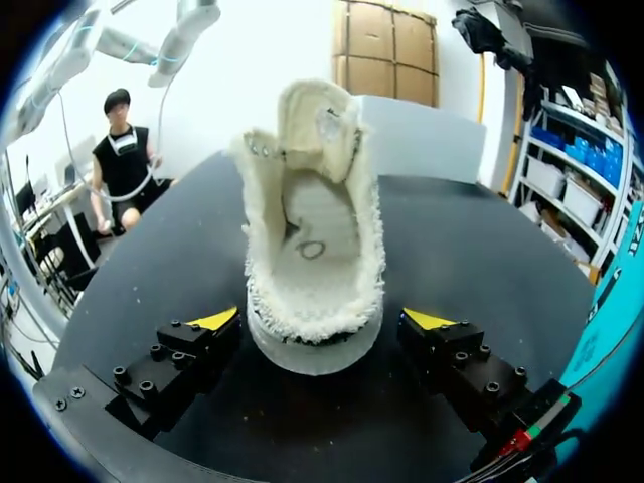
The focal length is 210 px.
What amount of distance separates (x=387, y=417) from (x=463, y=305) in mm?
98

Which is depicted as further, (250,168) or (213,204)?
(213,204)

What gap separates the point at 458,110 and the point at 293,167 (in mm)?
1972

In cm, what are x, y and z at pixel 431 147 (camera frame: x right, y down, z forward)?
(20.3, -17.0, 33.4)

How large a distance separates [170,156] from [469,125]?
73.41 inches

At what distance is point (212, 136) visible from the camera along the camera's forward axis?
1.298m

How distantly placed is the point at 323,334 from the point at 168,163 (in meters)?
1.889

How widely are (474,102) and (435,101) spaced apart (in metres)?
0.448

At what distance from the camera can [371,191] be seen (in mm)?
113

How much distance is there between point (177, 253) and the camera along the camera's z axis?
6.82 inches

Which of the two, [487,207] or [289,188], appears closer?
[289,188]

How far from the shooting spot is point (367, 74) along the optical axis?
3.560 feet

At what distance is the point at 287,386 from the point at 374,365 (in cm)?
4.8

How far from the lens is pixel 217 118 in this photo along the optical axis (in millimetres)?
1233

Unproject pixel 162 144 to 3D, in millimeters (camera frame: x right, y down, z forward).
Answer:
(-1280, -756, 1233)

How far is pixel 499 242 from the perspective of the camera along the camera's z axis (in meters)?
0.196

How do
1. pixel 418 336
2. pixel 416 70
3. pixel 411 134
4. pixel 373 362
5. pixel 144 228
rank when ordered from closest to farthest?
pixel 418 336, pixel 373 362, pixel 144 228, pixel 411 134, pixel 416 70

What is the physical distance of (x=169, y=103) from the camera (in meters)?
1.063

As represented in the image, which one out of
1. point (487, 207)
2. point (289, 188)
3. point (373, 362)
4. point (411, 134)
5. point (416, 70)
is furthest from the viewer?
point (416, 70)

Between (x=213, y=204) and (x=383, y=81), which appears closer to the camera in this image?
(x=213, y=204)

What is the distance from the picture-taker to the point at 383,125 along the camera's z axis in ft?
1.010

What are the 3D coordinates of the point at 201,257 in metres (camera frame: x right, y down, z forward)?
(-0.108, 0.017, 0.170)

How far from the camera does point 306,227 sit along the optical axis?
162mm
